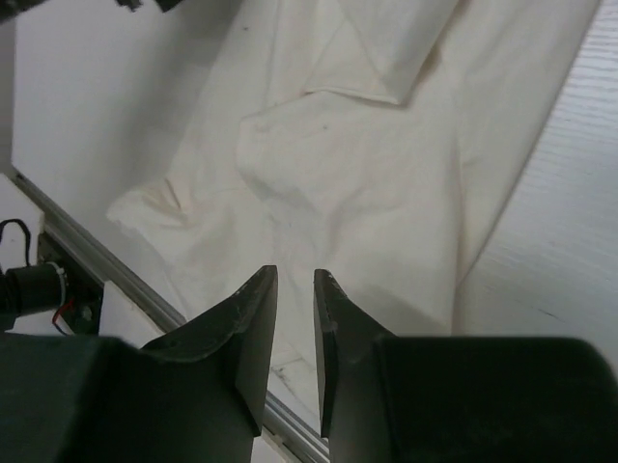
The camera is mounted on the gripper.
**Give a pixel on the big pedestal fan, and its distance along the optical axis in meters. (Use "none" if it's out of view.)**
none

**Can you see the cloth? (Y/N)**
Y.

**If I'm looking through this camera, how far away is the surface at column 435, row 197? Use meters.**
0.187 m.

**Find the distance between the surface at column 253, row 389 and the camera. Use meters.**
0.112 m.

